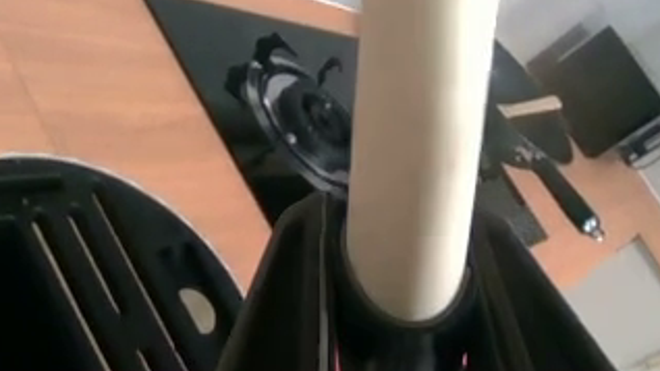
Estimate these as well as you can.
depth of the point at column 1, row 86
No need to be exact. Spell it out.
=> Five hundred twenty-one millimetres.
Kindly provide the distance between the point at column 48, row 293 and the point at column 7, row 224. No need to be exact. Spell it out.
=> Twenty-five millimetres.
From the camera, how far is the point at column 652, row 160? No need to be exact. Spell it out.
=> One thousand eight hundred thirteen millimetres.
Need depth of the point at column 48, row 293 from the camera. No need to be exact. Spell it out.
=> Two hundred eight millimetres.
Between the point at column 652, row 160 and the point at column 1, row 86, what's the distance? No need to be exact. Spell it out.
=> One thousand seven hundred twelve millimetres.
